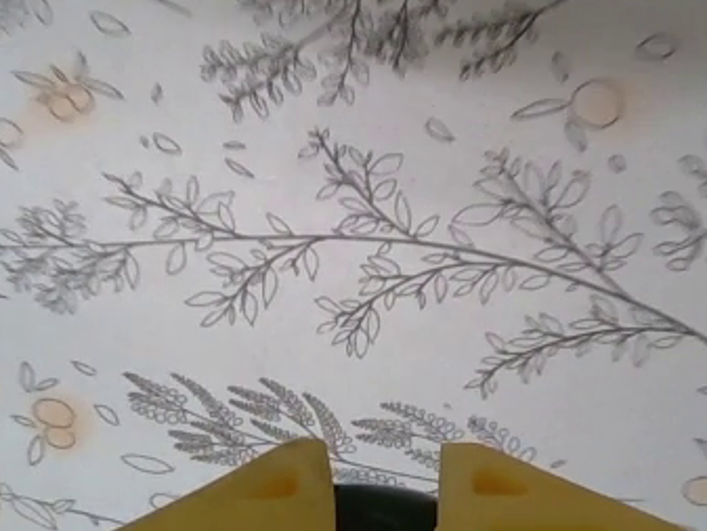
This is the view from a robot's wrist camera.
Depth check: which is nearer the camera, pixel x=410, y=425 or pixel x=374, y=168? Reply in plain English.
Measured from the camera, the closer of pixel x=410, y=425 and pixel x=374, y=168 is pixel x=374, y=168.
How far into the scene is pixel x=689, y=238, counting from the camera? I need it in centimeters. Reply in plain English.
Along the camera's viewing axis, pixel x=689, y=238 is 15.0 centimeters out.
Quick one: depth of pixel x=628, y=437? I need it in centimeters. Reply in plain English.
Pixel x=628, y=437 has a depth from the camera of 17.2 centimeters.
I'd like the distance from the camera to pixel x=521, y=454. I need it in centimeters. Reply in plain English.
Relative to the camera, pixel x=521, y=454 sits at a depth of 17.7 centimeters.
